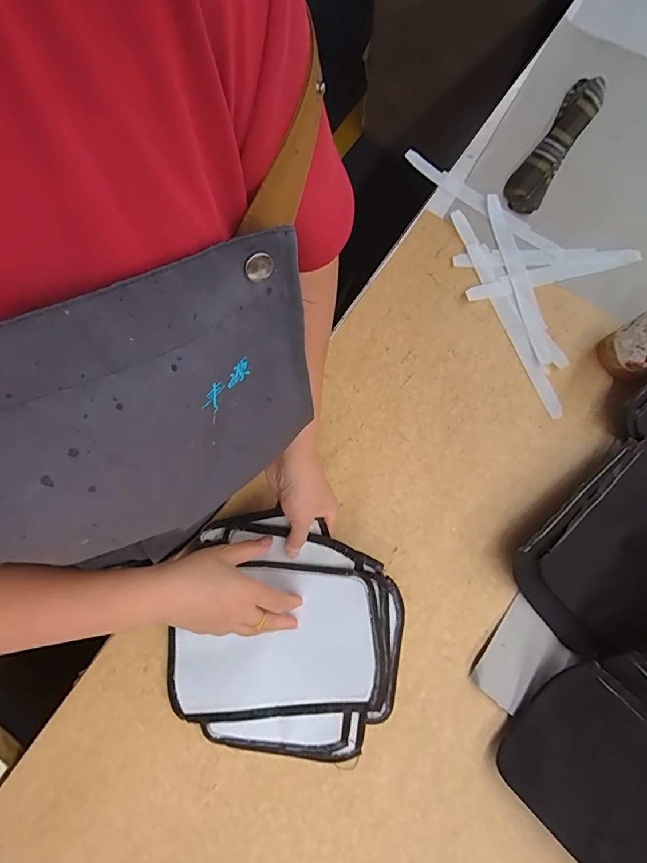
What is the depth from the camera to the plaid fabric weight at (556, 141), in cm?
65.4
